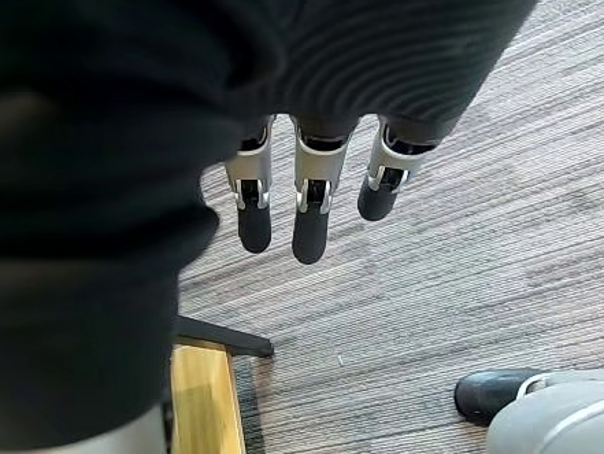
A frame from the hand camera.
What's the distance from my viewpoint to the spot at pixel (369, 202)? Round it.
0.17 m
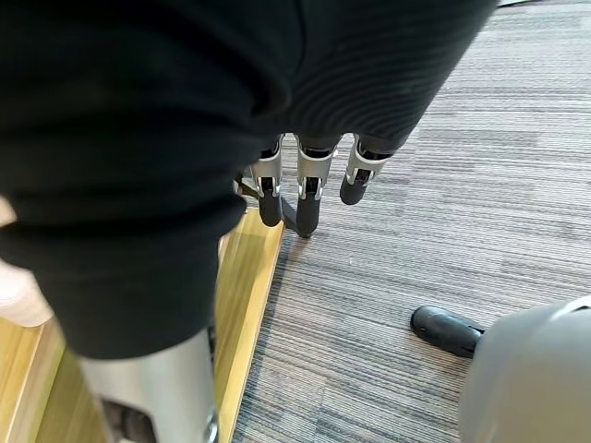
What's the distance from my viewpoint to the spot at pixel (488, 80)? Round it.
0.55 m
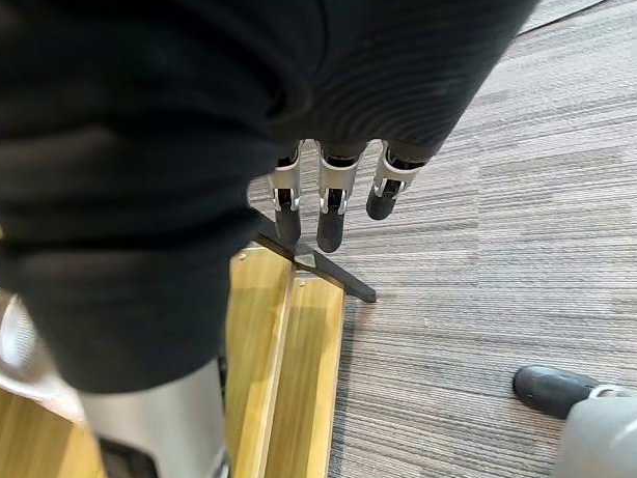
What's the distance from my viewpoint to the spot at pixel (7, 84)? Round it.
0.03 m
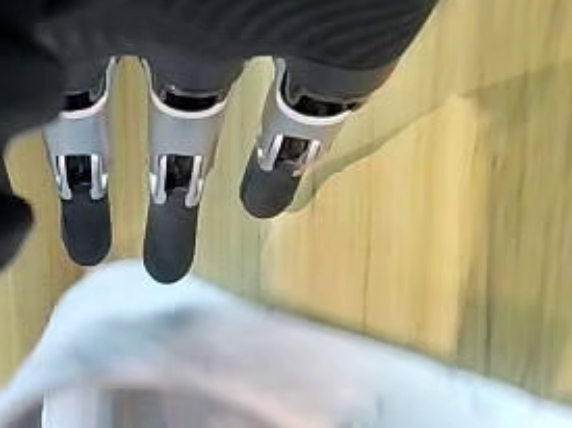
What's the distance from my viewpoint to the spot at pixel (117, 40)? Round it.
0.08 m
